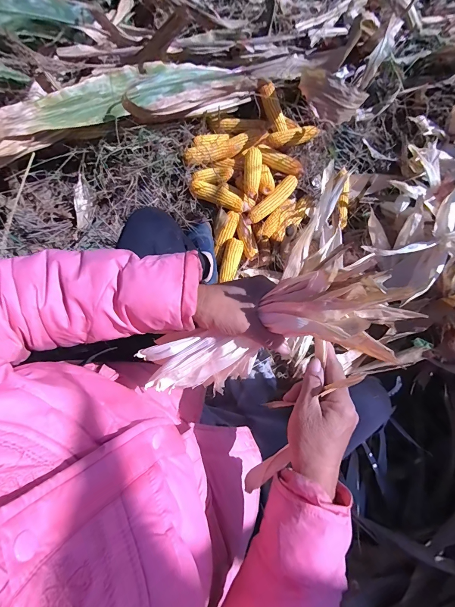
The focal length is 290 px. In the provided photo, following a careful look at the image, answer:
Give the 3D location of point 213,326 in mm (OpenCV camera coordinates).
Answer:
(-14, 23, 285)

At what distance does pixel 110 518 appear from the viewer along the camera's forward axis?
0.17 metres

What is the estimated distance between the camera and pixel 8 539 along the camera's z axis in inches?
5.34

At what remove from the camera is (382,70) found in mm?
993

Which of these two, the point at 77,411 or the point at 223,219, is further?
the point at 223,219

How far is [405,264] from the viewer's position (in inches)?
34.20

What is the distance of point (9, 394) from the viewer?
0.18 m

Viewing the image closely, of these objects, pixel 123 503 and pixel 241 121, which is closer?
pixel 123 503

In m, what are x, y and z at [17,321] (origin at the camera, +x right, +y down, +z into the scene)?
(-0.208, 0.018, 0.288)

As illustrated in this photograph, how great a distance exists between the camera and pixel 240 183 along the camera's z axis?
38.31 inches

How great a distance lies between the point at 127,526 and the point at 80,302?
0.628 feet

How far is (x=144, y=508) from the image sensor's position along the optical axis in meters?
0.19

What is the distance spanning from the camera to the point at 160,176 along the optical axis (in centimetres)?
89.0

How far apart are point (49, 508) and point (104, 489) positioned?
3.2cm

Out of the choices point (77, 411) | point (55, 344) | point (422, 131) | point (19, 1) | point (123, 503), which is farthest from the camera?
point (422, 131)

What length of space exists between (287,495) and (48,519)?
19.4 cm

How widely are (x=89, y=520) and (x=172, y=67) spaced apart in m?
1.10

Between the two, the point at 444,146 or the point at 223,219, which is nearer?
the point at 223,219

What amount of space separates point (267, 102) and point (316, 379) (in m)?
0.95

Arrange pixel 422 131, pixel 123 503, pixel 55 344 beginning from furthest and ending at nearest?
pixel 422 131 → pixel 55 344 → pixel 123 503

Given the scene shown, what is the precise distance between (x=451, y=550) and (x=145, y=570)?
2.613ft

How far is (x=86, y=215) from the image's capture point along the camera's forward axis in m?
0.93

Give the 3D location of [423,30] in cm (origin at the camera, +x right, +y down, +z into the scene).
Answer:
(74.0, -102.8, 109.9)
